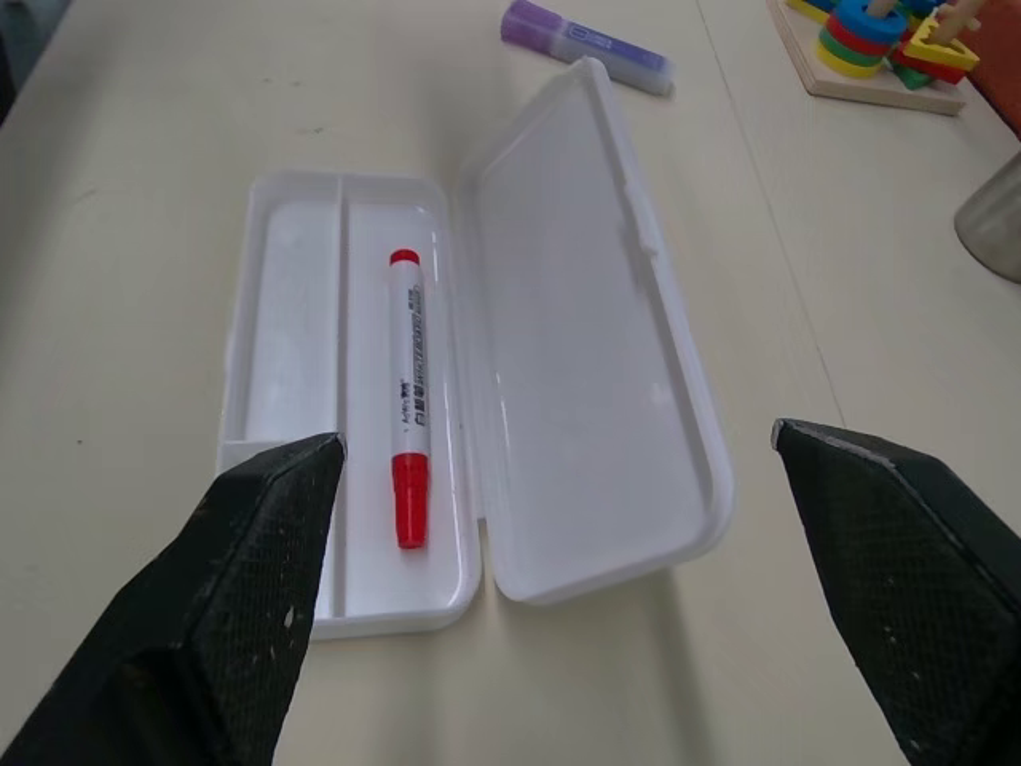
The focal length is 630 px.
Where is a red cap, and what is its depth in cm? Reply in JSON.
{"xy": [412, 463], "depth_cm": 22.9}
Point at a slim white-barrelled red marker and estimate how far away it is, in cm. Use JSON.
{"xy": [409, 418], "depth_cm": 24.0}
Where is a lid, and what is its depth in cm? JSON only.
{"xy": [600, 482], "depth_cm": 18.8}
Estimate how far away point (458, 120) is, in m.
0.365
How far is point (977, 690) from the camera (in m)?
0.060
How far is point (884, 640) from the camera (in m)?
0.074
